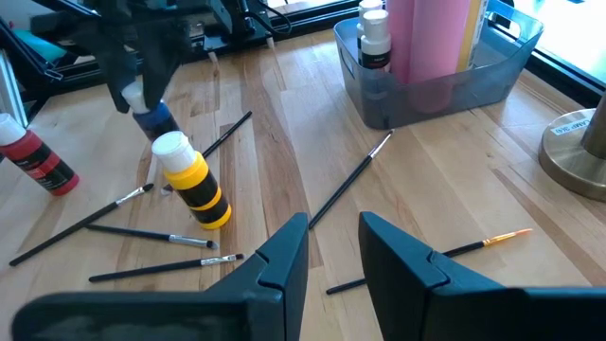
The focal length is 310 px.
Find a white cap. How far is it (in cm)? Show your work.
Location: (173, 151)
Opposite edges: (162, 134), (186, 168)
Apparent size = sqrt((186 - 162)**2 + (168 - 134)**2) = 42 px
True size ~ 3.3 cm
Distance = focal length * true size / apparent size = 310 * 3.3 / 42 = 24.4 cm
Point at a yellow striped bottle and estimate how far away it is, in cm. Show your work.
Location: (187, 174)
Opposite edges: (176, 190), (209, 169)
Apparent size = sqrt((209 - 176)**2 + (190 - 169)**2) = 39 px
True size ~ 3.2 cm
Distance = focal length * true size / apparent size = 310 * 3.2 / 39 = 25.4 cm
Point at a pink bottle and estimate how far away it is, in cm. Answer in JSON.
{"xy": [401, 66], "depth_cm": 34.3}
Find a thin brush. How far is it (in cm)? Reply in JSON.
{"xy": [196, 263], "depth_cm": 26.8}
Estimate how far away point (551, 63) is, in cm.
36.9
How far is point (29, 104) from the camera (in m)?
0.521
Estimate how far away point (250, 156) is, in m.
0.358
